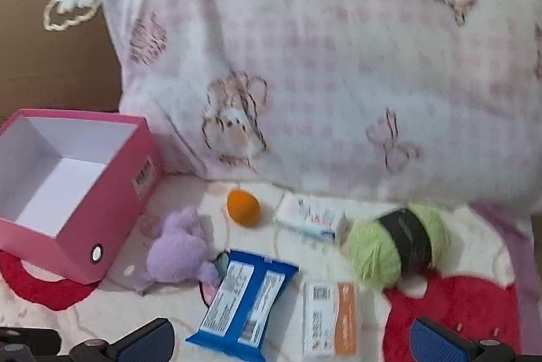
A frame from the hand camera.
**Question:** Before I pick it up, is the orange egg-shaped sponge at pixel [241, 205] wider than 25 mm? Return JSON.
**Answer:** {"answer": true}

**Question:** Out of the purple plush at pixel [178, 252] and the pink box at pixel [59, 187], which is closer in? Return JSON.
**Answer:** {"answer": "purple plush"}

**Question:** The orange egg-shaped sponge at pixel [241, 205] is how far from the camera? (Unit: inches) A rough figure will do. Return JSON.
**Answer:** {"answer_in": 18}

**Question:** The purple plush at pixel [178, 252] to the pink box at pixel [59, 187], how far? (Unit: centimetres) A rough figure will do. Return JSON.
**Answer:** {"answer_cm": 29}

